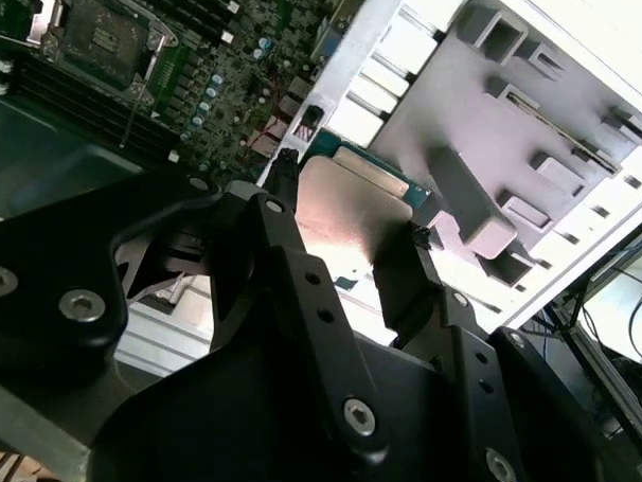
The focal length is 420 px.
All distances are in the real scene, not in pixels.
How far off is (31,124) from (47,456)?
394 mm

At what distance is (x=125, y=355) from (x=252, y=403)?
1.860 feet

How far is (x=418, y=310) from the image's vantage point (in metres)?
0.13

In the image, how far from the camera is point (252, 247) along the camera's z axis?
0.10 meters

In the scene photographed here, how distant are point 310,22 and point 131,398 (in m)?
0.34

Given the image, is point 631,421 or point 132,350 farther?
point 631,421

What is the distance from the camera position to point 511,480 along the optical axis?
2.60 inches

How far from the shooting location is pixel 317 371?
0.07m

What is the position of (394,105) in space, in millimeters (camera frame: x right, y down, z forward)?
(67, -124, 385)

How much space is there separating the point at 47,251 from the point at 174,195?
3.3 centimetres

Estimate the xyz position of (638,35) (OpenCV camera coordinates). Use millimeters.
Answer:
(267, -173, 354)

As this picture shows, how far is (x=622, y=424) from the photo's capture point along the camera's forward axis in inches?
40.73

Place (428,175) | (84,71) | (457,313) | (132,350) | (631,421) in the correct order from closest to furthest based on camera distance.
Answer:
(457,313) → (84,71) → (428,175) → (132,350) → (631,421)

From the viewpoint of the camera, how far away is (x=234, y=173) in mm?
399

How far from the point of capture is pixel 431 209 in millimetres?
408

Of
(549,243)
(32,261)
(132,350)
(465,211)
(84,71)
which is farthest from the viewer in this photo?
(132,350)

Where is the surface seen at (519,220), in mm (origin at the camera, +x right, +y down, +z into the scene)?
(208, -21, 442)

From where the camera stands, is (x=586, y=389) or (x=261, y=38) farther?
(x=586, y=389)

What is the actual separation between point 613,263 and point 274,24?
127.1 centimetres

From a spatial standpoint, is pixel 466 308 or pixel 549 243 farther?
pixel 549 243

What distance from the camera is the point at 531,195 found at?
42.7 centimetres

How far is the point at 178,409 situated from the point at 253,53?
334 millimetres

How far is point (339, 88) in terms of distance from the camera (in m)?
0.21
